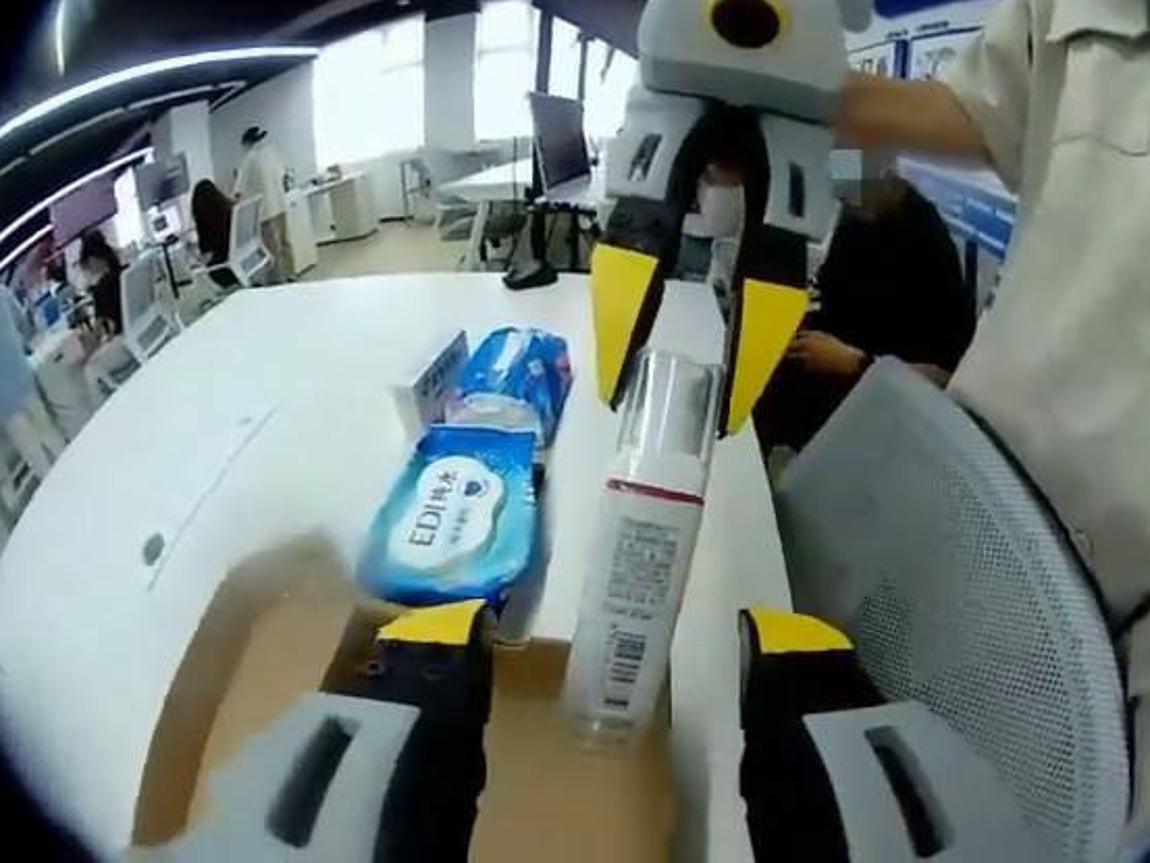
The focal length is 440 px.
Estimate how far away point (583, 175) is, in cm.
104.3
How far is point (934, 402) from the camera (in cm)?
25.0
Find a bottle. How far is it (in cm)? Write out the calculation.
Position in the image: (641, 560)
Endpoints: (596, 542), (690, 563)
Apparent size = sqrt((690 - 596)^2 + (563 - 542)^2) = 96 px
Actual size ≈ 2.5 cm
Distance = focal length * actual size / apparent size = 440 * 2.5 / 96 = 11.5 cm
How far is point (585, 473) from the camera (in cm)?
38.1
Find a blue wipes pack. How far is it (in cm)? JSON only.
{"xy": [452, 539], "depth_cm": 27.1}
